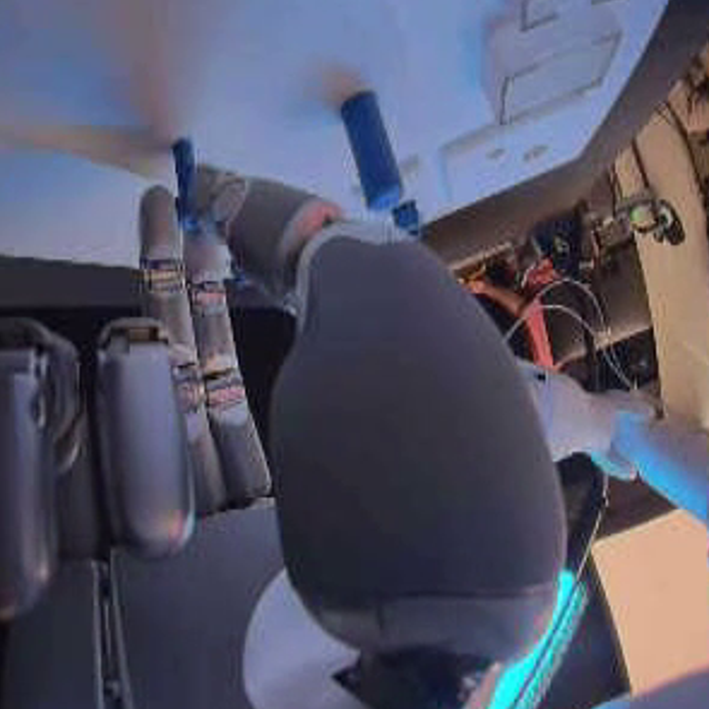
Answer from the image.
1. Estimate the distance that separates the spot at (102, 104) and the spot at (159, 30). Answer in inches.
1.2
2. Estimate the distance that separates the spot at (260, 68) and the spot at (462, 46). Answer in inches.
3.5
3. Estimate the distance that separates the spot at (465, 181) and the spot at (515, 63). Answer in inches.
6.1
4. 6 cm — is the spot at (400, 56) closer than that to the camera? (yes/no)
No
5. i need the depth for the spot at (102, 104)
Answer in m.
0.070
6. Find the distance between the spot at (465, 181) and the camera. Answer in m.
0.265
